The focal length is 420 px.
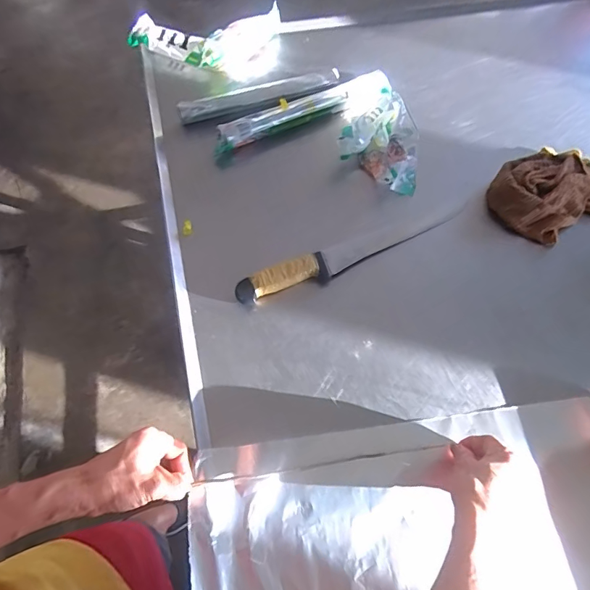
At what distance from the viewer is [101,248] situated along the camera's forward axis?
151.0 cm

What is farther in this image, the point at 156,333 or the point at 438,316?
the point at 156,333

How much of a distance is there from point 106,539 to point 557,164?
3.066 ft

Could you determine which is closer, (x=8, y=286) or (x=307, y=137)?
(x=307, y=137)

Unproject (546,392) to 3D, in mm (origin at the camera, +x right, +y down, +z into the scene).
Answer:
(338, 131, 563)

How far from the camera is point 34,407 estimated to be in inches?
49.58

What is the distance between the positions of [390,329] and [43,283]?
132.7cm

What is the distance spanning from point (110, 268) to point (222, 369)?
1.11 metres

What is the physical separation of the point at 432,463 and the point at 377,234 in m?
0.33

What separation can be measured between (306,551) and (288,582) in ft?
0.11

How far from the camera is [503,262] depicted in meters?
0.66

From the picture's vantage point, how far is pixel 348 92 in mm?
769

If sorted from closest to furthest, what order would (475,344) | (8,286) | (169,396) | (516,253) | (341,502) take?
(341,502) < (475,344) < (516,253) < (169,396) < (8,286)

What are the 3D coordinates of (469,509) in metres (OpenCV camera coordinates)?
(0.165, 0.202, 0.395)

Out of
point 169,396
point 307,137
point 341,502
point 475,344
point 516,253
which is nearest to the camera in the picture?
point 341,502

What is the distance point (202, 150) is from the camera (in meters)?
0.74

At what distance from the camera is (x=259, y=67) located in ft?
2.86

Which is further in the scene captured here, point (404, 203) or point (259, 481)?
point (404, 203)

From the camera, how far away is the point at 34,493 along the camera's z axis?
380mm

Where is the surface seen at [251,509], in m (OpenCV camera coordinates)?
(-0.051, 0.250, 0.487)

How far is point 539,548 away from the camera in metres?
0.48

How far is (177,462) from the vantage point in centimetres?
47.4

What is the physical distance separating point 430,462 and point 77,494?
15.38 inches
